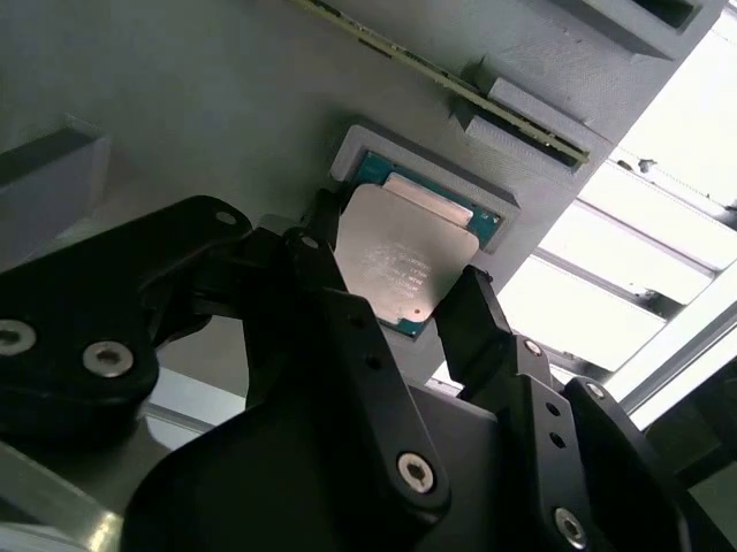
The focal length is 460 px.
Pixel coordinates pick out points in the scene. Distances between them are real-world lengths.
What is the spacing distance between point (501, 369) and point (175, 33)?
12.7 cm

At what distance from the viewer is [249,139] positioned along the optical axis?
0.468ft

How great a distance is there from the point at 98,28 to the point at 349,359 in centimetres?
12.3

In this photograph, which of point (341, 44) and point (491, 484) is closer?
point (491, 484)

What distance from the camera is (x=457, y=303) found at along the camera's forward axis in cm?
14.4

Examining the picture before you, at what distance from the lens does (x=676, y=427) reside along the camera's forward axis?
4.508 ft

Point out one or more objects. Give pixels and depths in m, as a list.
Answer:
- cpu [396, 259]: 0.143 m

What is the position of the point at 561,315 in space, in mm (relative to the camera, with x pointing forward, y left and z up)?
(179, -77, -17)

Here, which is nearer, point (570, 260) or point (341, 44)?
point (341, 44)

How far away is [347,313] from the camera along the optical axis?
87mm

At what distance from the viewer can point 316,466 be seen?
0.066 m

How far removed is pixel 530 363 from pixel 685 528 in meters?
0.042

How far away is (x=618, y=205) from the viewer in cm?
15.4

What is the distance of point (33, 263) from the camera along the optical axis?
0.069 m

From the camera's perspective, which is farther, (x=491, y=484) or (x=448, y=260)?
(x=448, y=260)

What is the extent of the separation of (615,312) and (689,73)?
87 mm

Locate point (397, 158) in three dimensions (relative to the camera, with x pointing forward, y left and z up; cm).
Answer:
(13.1, -0.9, 3.3)

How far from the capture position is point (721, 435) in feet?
3.633
